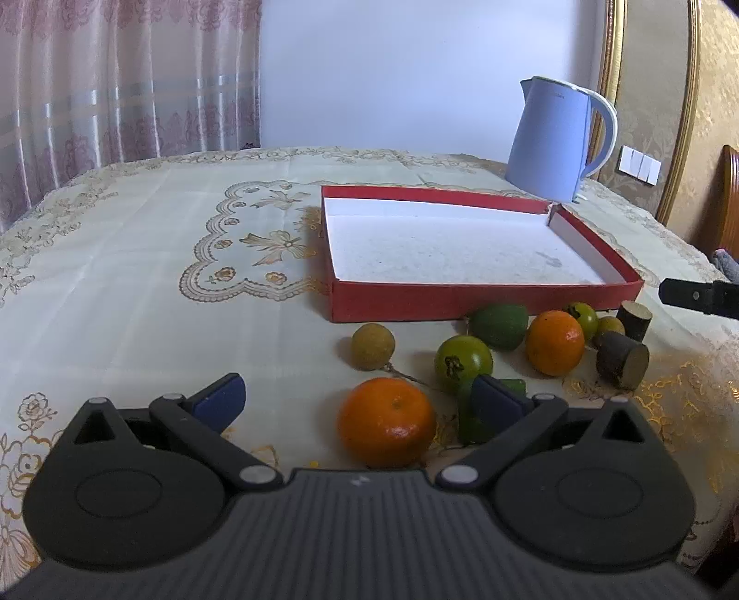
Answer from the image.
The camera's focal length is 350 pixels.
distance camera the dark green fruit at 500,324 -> Close to 21.7 centimetres.
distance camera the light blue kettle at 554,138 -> Close to 50.5 centimetres.
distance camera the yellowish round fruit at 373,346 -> Close to 19.2 centimetres.
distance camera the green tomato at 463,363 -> Close to 17.7 centimetres.
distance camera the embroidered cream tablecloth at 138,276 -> Close to 25.8 centimetres.
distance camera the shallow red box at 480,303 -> Close to 23.5 centimetres.
